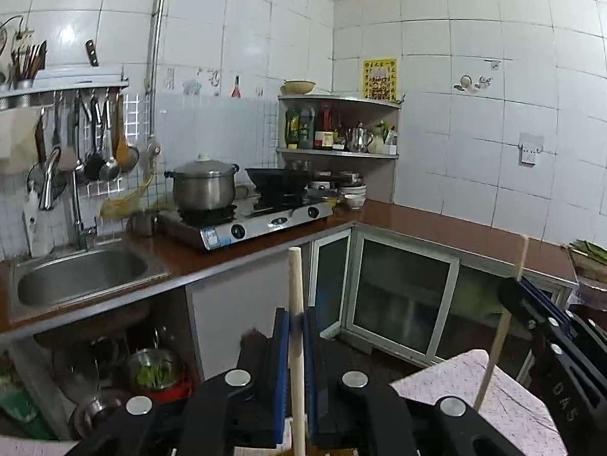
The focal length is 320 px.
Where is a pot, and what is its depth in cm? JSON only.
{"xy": [205, 182], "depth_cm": 109.1}
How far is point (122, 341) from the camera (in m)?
1.179
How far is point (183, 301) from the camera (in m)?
0.950
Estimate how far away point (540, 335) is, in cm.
11.8
